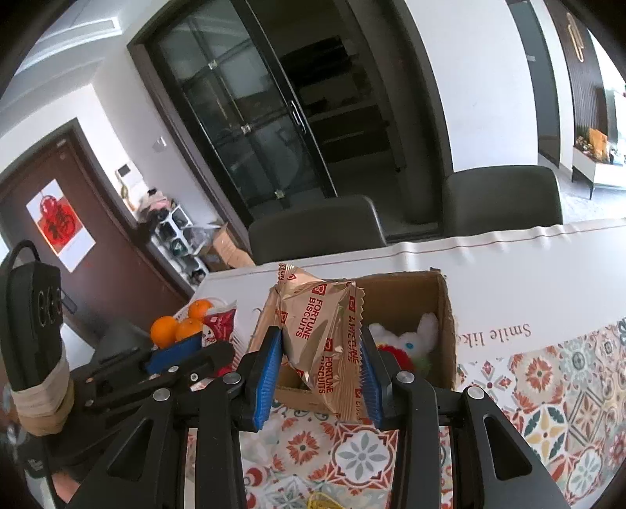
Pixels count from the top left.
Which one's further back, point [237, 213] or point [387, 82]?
Point [237, 213].
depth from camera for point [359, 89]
2.5 metres.
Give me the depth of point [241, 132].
1.3 metres.
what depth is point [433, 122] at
1.0 metres.
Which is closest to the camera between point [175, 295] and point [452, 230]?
Point [452, 230].
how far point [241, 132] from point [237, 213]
0.6 metres.
